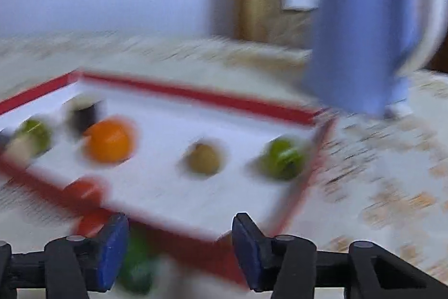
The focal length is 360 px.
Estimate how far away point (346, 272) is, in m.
0.082
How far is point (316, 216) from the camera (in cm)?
24.0
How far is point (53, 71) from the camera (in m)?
0.565
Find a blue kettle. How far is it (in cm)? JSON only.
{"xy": [371, 20], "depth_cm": 35.0}
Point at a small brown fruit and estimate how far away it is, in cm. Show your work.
Position in the image: (205, 157)
Edge pixels: (186, 155), (222, 161)
Size in pixels = √((222 - 186)² + (161 - 155)²) = 36 px
True size ≈ 2.9 cm
Distance from the camera = focal length · true size / size in pixels = 360 · 2.9 / 36 = 29.0 cm
